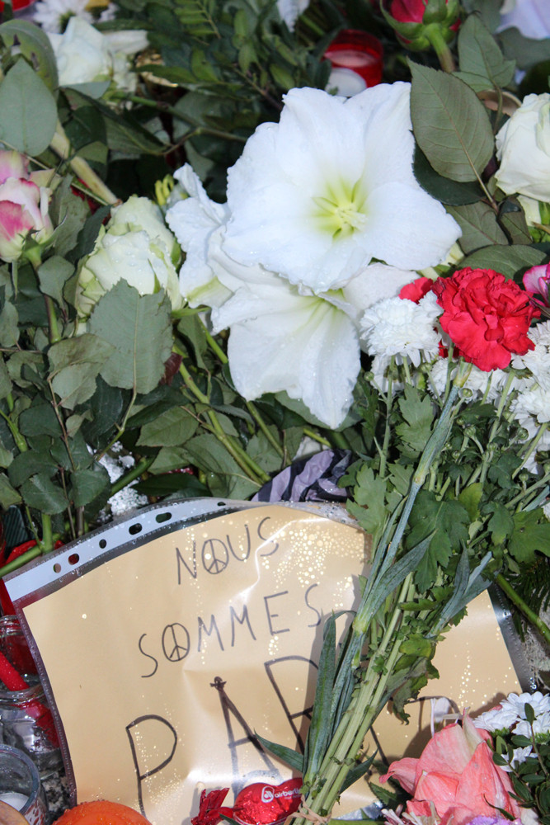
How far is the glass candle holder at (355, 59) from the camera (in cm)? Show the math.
Opposite edges: (326, 49), (381, 80)
Physical size ~ 4.0 cm
Size in the image = sqrt((381 - 326)**2 + (80 - 49)**2) = 63 px
Focal length ~ 2620 px
Distance from the camera = focal length * physical size / size in the image = 2620 * 4.0 / 63 = 166.3 cm
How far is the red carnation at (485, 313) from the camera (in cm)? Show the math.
Opposite edges: (441, 277), (501, 369)
Physical size ~ 5.7 cm
Size in the image = sqrt((501 - 441)**2 + (369 - 277)**2) = 110 px
Distance from the camera = focal length * physical size / size in the image = 2620 * 5.7 / 110 = 135.8 cm
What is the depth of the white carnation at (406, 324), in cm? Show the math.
Opposite edges: (361, 336), (441, 336)
Physical size ~ 4.3 cm
Size in the image = 441 - 361 = 80 px
Distance from the camera = focal length * physical size / size in the image = 2620 * 4.3 / 80 = 140.8 cm
